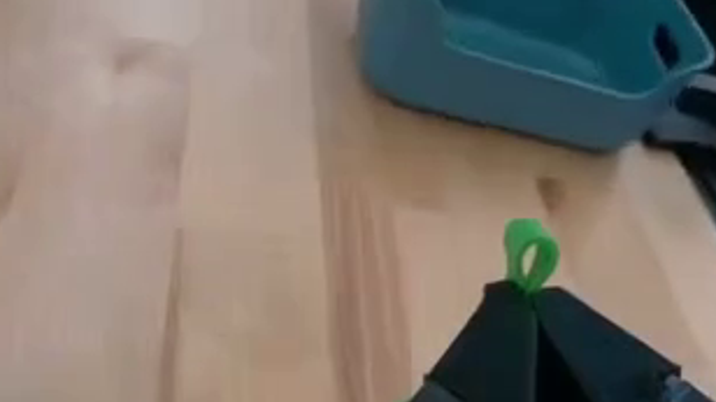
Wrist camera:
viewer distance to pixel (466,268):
26.2 cm.
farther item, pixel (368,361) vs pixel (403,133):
Pixel (403,133).
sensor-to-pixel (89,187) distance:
24.3 cm.
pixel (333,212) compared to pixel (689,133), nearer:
Pixel (333,212).
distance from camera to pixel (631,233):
30.4 cm.
